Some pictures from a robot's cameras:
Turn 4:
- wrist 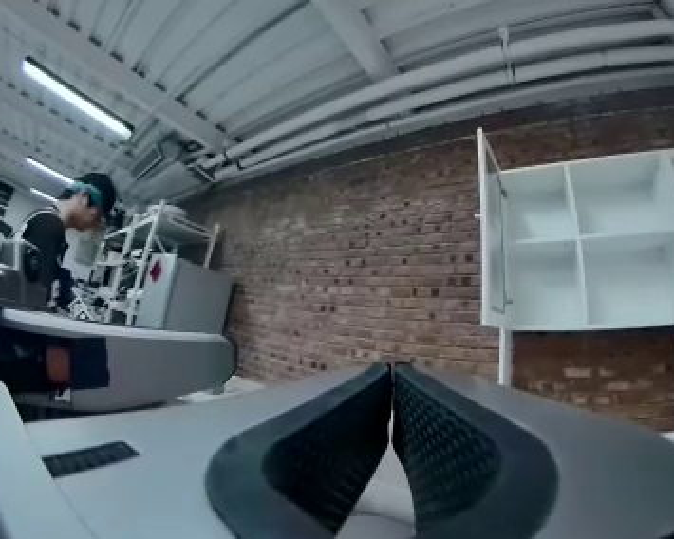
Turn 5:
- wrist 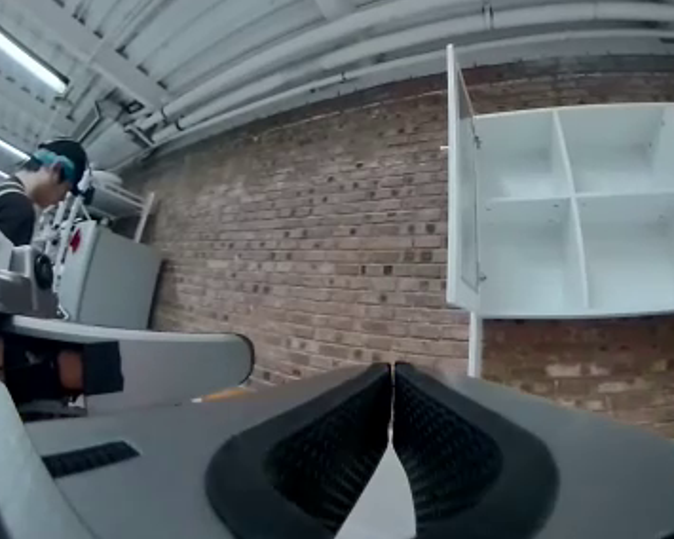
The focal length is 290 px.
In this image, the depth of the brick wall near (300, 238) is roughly 1.46 m.
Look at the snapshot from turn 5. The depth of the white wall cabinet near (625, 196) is 0.53 m.
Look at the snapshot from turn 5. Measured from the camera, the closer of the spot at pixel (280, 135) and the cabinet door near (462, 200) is the cabinet door near (462, 200).
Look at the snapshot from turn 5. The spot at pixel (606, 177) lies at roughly 0.72 m from the camera.
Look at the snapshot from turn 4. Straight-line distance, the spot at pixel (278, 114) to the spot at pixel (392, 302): 1.93 m.
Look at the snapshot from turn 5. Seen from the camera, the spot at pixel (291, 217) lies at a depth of 1.52 m.
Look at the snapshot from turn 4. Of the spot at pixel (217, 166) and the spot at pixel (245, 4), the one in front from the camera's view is the spot at pixel (245, 4).
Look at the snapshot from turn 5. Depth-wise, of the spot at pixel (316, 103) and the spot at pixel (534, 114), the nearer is the spot at pixel (534, 114).
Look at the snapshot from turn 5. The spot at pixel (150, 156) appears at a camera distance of 2.84 m.
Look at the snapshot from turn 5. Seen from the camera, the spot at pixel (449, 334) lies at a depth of 1.01 m.
